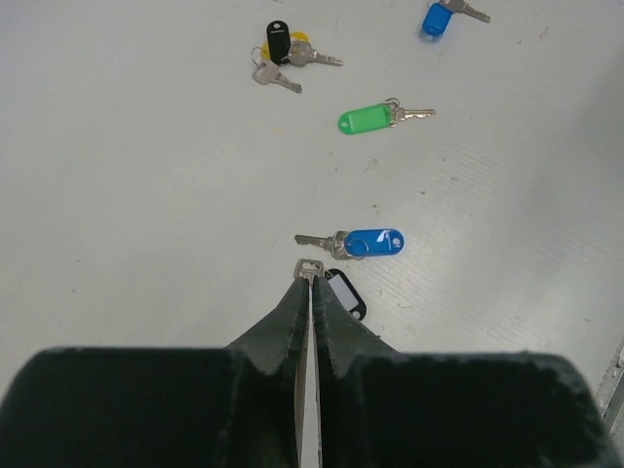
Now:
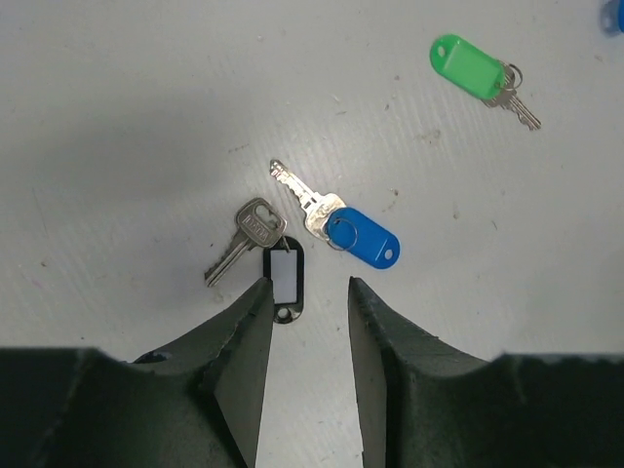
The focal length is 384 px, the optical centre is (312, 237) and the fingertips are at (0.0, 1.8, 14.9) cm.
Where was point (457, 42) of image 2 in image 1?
[349, 114]
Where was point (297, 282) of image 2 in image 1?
[352, 291]
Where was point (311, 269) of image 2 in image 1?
[355, 279]
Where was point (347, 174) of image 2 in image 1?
[338, 216]
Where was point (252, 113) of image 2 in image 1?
[270, 222]
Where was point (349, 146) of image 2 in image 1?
[330, 202]
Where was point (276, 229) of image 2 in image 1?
[319, 269]
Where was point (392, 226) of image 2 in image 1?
[386, 224]
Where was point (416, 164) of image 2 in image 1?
[375, 183]
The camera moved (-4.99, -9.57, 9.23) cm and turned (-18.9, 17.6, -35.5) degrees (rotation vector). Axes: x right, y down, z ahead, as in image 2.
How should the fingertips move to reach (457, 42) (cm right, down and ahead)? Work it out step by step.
Match in image 1: (349, 114)
Lens distortion: small
Corrected for the turn = (349, 114) rotated by (18.9, -17.6, 35.5) degrees = (351, -20)
Disparity in x = 351 - 457 = -106 px
Pixels from centre = 351 - 312 = 39 px
Depth = (focal length * move right - pixels from centre * move ahead) / disparity = (384 * (-4.99) - 39 * 9.23) / (-106) = (-1916.16 - 359.97) / (-106) = -2276.13 / (-106) = 21.5 cm
Right of the camera ~ 8.3 cm
Down from the camera ~ -11.1 cm
Offset = (right, down, depth) - fingertips = (8.3, -11.1, 21.5) - (0.0, 1.8, 14.9) = (8.3, -12.9, 6.6) cm
Between the fingers? no
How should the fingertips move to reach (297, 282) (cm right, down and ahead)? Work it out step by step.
Match in image 1: (352, 291)
Lens distortion: small
Corrected for the turn = (352, 291) rotated by (18.9, -17.6, 35.5) degrees = (239, 147)
Disparity in y = 147 - 282 = -135 px
Pixels from centre = 147 - 237 = -90 px
Depth = (focal length * move down - pixels from centre * move ahead) / disparity = (384 * (-9.57) - (-90) * 9.23) / (-135) = (-3674.88 - (-830.7)) / (-135) = -2844.18 / (-135) = 21.1 cm
Right of the camera = (x - centre x) * depth / focal length = (297 - 312) * 21.1 / 384 = -0.8 cm
Down from the camera = (y - centre y) * depth / focal length = (282 - 237) * 21.1 / 384 = 2.5 cm
Offset = (right, down, depth) - fingertips = (-0.8, 2.5, 21.1) - (0.0, 1.8, 14.9) = (-0.8, 0.7, 6.2) cm
Between the fingers? no
